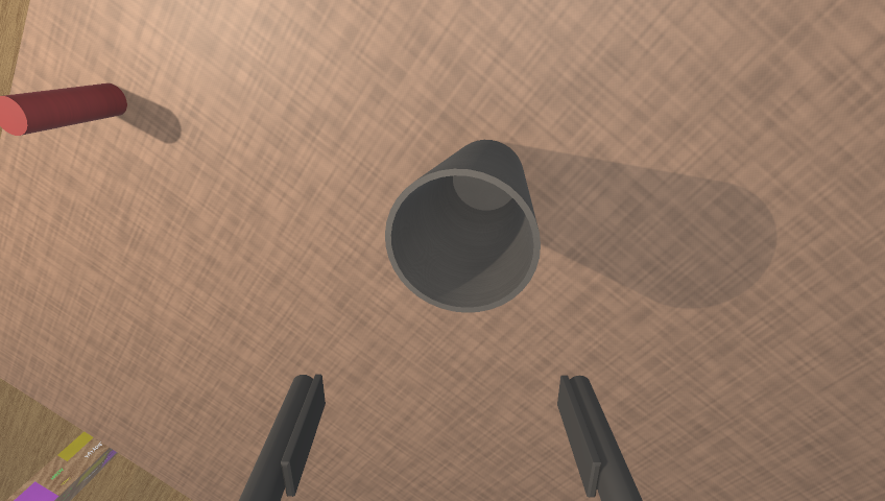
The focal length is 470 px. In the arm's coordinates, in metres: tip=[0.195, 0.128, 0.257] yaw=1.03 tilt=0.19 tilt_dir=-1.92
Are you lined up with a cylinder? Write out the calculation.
Cylinder: pixel (60, 108)
Spot straight below the gripper: (499, 179)
Offset right in the picture ≈ -0.275 m
Offset up in the picture ≈ 0.044 m
Picture right, in the arm's axes = (cos(yaw), sin(yaw)) = (cos(1.03), sin(1.03)) = (0.515, 0.857)
Picture up, in the arm's axes = (-sin(yaw), cos(yaw)) = (-0.857, 0.515)
Move = offset right · picture right + offset up · picture up = -0.275 · (0.515, 0.857) + 0.044 · (-0.857, 0.515) = (-0.179, -0.213) m
Goal = tip + move = (0.195, 0.128) + (-0.179, -0.213) = (0.016, -0.085) m
Length of the move = √((-0.179)² + (-0.213)²) = 0.278 m
Lined up (within 0.02 m)? 0.278 ≥ 0.02, so no
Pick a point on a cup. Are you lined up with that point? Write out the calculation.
Cup: pixel (465, 231)
Spot straight below the gripper: (499, 179)
Offset right in the picture ≈ -0.017 m
Offset up in the picture ≈ -0.024 m
Picture right, in the arm's axes = (cos(yaw), sin(yaw)) = (cos(1.03), sin(1.03)) = (0.515, 0.857)
Picture up, in the arm's axes = (-sin(yaw), cos(yaw)) = (-0.857, 0.515)
Move = offset right · picture right + offset up · picture up = -0.017 · (0.515, 0.857) + (-0.024) · (-0.857, 0.515) = (0.012, -0.027) m
Goal = tip + move = (0.195, 0.128) + (0.012, -0.027) = (0.207, 0.101) m
Length of the move = √(0.012² + (-0.027)²) = 0.030 m
Lined up (within 0.02 m)? 0.030 ≥ 0.02, so no
